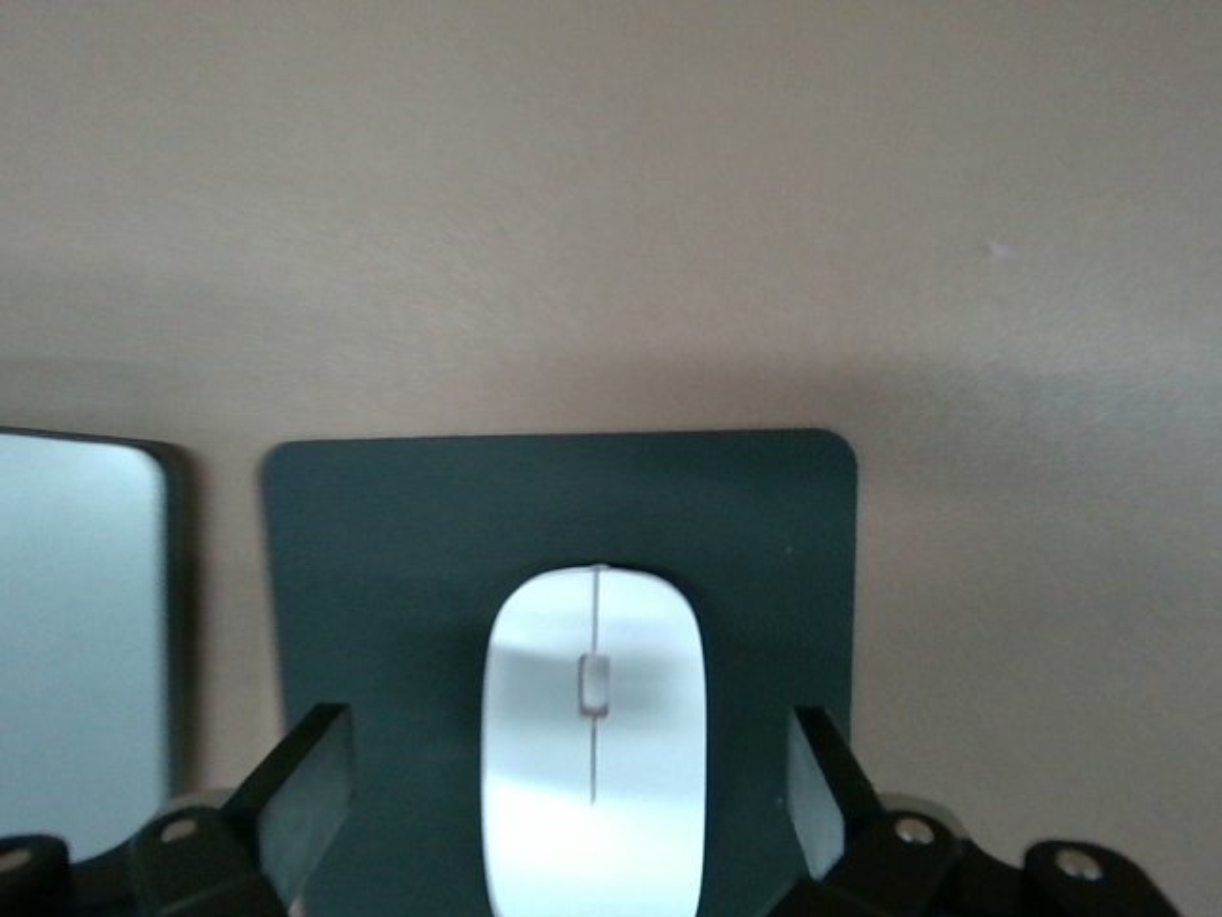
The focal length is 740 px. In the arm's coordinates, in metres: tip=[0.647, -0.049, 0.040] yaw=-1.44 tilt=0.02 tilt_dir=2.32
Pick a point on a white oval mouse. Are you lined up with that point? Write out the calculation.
White oval mouse: pixel (592, 753)
Spot straight below the gripper: (578, 702)
Offset right in the image ≈ 0.003 m
Offset up in the image ≈ -0.014 m
Image right, in the arm's axes = (cos(yaw), sin(yaw)) = (cos(-1.44), sin(-1.44)) = (0.130, -0.991)
Image up, in the arm's axes = (-sin(yaw), cos(yaw)) = (0.991, 0.130)
Move = offset right × image right + offset up × image up = 0.003 × (0.130, -0.991) + (-0.014) × (0.991, 0.130) = (-0.013, -0.005) m
Goal = tip + move = (0.647, -0.049) + (-0.013, -0.005) = (0.634, -0.054) m
Length of the move = √((-0.013)² + (-0.005)²) = 0.014 m
Lined up (within 0.02 m)? 0.014 < 0.02, so yes
